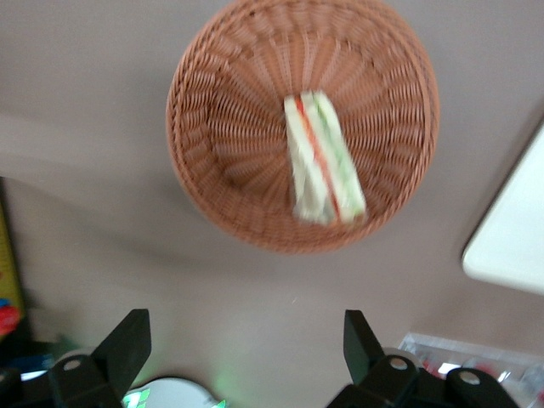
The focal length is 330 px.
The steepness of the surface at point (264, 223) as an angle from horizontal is 57°.
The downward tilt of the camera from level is 63°.
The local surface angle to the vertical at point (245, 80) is 88°.
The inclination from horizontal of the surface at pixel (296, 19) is 51°.
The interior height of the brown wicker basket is 1.8in.
